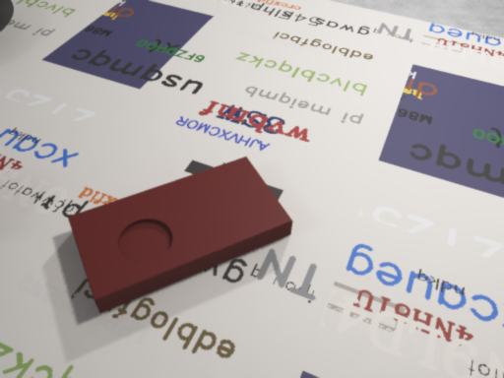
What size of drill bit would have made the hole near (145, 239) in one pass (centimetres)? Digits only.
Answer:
3.3
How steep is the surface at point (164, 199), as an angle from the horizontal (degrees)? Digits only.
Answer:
0
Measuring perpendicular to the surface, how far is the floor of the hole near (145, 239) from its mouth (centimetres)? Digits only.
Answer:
0.3
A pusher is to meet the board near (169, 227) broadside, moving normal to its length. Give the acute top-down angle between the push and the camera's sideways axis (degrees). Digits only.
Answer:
61
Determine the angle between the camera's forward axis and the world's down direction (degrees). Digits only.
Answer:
42
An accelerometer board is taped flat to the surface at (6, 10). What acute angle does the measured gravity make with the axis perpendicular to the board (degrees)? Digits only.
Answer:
27
